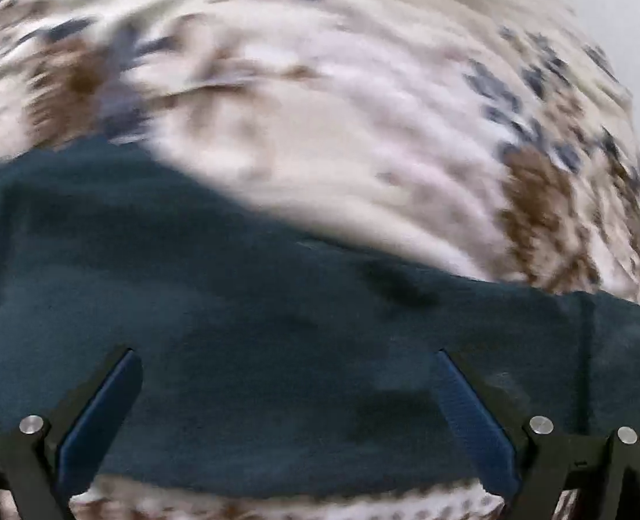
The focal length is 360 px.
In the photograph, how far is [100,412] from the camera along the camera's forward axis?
0.237ft

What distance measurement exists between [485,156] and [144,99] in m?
0.255

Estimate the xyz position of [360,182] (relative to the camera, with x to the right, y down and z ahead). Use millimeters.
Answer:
(26, -49, 221)

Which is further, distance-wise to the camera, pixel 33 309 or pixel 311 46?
pixel 311 46

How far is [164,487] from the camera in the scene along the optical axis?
0.552 feet

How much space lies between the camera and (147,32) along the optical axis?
20.9 centimetres

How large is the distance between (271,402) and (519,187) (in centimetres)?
24.4

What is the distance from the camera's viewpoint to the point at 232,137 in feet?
0.681

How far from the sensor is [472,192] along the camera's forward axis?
24.0 centimetres

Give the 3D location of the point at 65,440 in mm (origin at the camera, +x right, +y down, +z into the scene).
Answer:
(-54, 41, 55)

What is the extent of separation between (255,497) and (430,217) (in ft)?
0.686

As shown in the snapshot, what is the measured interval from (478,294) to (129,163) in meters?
0.237

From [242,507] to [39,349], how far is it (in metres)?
0.157

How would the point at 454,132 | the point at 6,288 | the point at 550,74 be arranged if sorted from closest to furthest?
1. the point at 6,288
2. the point at 454,132
3. the point at 550,74

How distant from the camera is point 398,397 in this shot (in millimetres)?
204

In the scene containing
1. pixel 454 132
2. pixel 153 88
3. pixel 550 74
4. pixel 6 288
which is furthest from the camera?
pixel 550 74

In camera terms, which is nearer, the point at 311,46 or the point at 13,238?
the point at 13,238

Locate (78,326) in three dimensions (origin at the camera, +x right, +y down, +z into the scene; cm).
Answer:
(-13.2, 3.8, 16.0)

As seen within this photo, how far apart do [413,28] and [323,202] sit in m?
0.195

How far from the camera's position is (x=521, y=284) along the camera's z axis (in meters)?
0.243

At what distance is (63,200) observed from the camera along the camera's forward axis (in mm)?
160

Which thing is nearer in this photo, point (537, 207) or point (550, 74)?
point (537, 207)

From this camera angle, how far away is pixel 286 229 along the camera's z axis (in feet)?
0.664
